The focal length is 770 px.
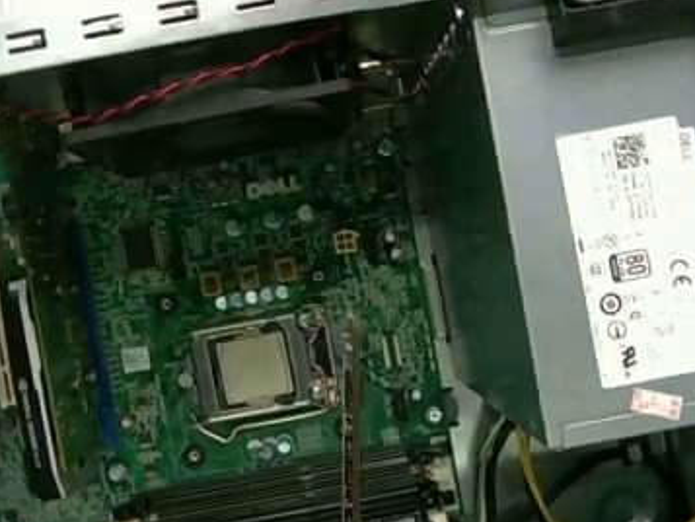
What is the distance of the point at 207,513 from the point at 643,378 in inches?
8.68

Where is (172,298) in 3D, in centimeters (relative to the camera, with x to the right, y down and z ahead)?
(-8.5, 1.8, 37.1)

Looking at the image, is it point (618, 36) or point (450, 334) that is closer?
point (618, 36)

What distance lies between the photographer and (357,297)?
376 mm

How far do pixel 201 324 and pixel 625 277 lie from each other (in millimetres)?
205

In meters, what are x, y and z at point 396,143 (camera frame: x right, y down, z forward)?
(0.023, -0.057, 0.381)

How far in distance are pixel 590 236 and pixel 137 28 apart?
14.7cm

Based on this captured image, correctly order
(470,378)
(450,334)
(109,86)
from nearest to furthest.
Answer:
1. (109,86)
2. (470,378)
3. (450,334)

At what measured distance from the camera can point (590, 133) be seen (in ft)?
0.784

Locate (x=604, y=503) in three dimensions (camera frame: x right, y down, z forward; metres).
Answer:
(0.129, 0.122, 0.392)

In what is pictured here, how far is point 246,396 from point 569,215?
190 millimetres

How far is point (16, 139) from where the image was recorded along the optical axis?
12.30 inches

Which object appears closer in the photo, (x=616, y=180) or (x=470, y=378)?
(x=616, y=180)

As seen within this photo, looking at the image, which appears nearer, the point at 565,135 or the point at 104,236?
the point at 565,135

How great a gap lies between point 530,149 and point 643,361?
0.073 meters

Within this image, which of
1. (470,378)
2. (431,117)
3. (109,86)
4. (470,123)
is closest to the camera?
(109,86)

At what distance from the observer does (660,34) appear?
24.0 cm

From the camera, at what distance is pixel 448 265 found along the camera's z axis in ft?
1.168

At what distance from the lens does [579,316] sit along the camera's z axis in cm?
23.8

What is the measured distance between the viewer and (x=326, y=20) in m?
0.227

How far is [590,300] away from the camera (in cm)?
23.8

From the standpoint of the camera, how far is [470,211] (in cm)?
29.0

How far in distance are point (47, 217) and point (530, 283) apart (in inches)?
8.14
